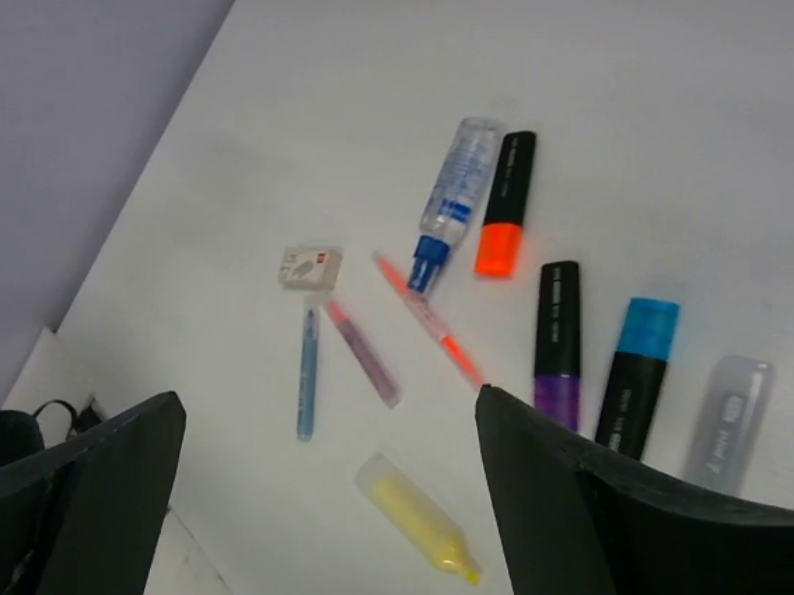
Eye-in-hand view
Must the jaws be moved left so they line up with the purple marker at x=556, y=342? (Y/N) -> N
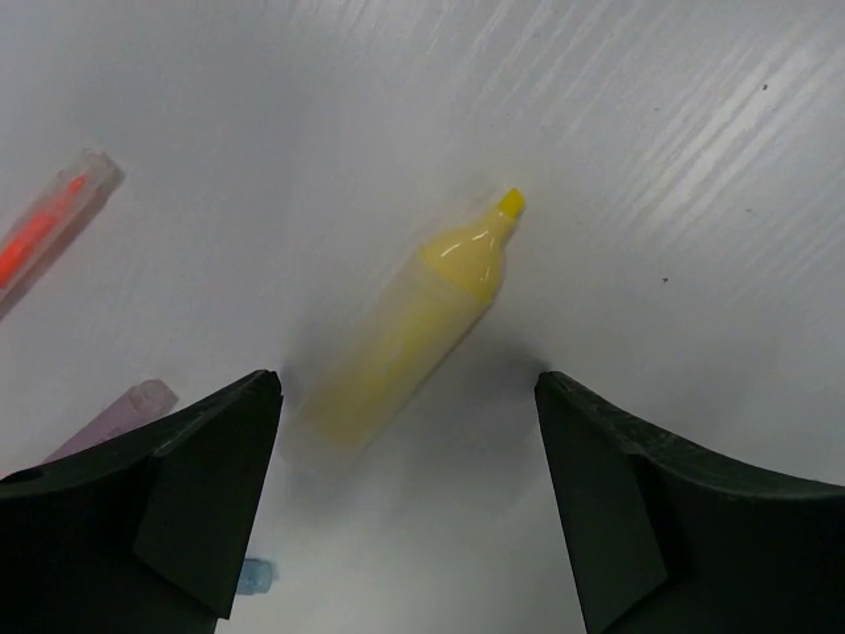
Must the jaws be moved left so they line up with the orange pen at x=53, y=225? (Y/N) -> Y
